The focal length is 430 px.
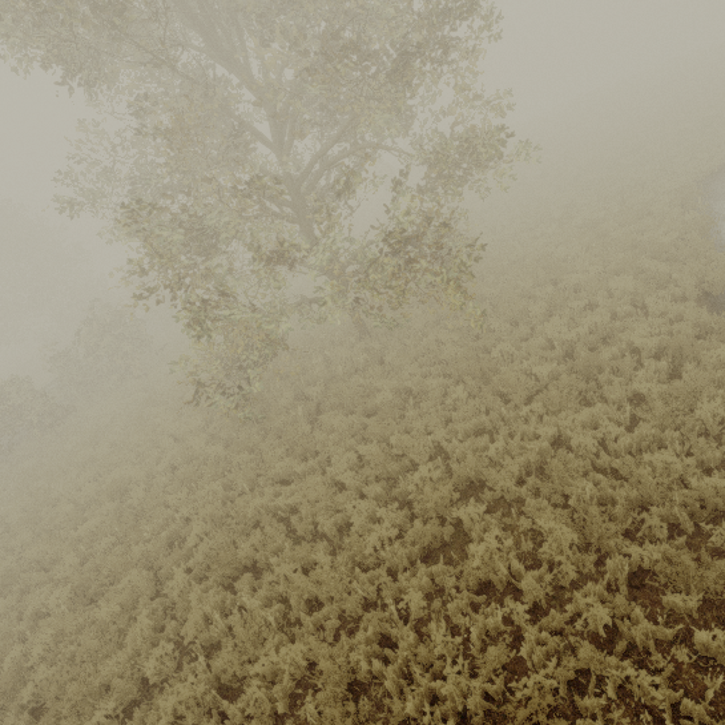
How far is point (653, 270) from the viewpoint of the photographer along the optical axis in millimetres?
10906

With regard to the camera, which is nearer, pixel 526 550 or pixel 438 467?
pixel 526 550

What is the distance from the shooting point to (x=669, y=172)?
51.9 feet

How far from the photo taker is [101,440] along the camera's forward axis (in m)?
15.8

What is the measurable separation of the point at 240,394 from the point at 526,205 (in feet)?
48.7

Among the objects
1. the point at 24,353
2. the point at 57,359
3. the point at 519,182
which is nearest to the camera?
the point at 57,359

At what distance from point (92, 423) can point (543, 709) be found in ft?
59.4

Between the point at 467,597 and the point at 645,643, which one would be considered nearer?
the point at 645,643

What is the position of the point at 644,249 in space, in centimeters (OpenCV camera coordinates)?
(839, -337, 1218)

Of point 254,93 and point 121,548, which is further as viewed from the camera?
point 254,93

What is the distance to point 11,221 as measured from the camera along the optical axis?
101 ft

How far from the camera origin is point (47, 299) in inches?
1237

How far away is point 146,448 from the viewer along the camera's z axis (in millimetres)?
14088

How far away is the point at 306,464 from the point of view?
999 centimetres

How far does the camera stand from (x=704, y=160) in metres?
15.4

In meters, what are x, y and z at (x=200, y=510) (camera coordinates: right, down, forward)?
(-3.65, 3.31, 9.96)

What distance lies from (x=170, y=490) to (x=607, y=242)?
47.6 feet

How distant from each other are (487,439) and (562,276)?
20.5ft

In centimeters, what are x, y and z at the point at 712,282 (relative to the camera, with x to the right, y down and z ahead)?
(778, -178, 910)

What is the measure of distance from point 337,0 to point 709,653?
38.9ft

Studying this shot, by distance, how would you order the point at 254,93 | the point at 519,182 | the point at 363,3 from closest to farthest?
the point at 363,3, the point at 254,93, the point at 519,182

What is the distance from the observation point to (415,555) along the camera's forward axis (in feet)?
23.4
